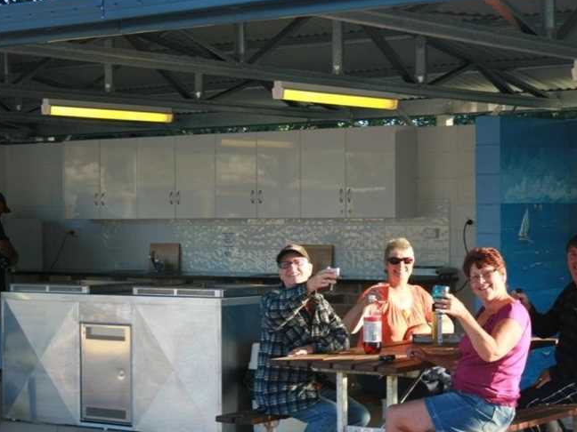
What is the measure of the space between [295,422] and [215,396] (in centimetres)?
56

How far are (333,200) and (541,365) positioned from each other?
8.51ft

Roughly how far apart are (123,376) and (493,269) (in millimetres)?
3496

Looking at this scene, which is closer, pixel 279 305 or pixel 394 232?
pixel 279 305

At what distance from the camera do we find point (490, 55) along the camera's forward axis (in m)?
10.4

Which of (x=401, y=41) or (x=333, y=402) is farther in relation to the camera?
(x=401, y=41)

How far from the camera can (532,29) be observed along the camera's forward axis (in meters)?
7.63

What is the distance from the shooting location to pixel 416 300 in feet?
26.5

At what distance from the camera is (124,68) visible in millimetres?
12072

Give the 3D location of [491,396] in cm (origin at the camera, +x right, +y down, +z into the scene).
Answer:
(96, 85, 657)

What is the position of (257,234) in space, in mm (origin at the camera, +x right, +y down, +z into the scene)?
(-284, 169, 12900)

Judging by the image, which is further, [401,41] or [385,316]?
[401,41]

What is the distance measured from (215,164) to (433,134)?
7.19 ft

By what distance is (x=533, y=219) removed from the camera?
10.2 m

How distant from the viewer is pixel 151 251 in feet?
44.7

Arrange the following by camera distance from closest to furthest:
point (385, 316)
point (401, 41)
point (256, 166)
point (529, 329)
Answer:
point (529, 329) → point (385, 316) → point (401, 41) → point (256, 166)

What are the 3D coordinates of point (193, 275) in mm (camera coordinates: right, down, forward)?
(-880, 550, 12971)

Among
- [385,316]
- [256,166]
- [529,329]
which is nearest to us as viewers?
[529,329]

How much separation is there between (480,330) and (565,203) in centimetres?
445

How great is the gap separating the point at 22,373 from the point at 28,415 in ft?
0.98

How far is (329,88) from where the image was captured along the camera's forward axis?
9.46m

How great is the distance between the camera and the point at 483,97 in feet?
34.5

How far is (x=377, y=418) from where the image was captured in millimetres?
9804
